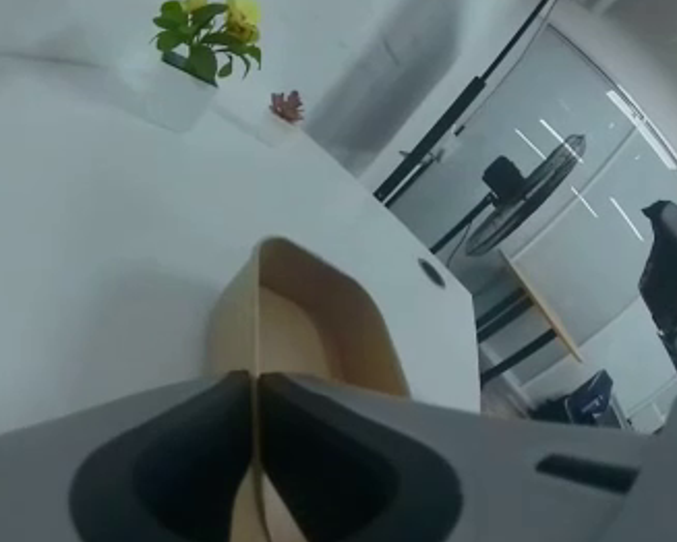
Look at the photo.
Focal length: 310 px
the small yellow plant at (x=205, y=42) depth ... 0.226 m
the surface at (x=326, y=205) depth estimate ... 0.449 m
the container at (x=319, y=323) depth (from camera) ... 0.223 m
